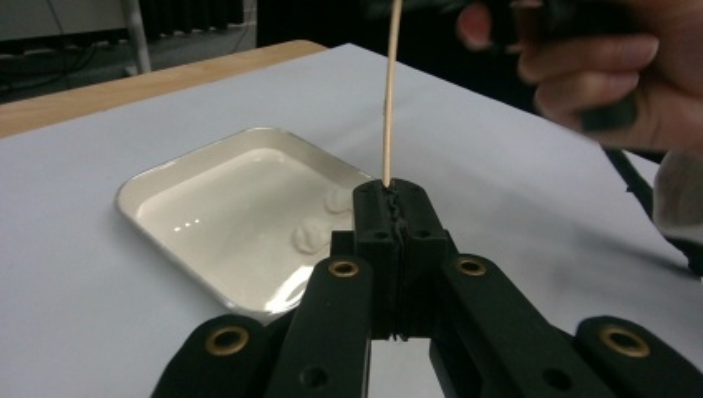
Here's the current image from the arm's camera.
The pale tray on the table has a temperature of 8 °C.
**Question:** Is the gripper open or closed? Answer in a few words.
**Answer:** Closed on a thin stick.

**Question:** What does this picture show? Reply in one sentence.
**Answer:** A black gripper holds a thin wooden stick upright over a white table, next to a shallow pale tray with small whitish lumps in it, while a person's hand is at the upper right.

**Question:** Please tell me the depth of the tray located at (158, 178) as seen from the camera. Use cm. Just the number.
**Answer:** 25.5

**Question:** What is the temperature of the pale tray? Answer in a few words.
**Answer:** 8 °C

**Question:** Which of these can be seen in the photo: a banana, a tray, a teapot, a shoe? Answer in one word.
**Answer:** Tray

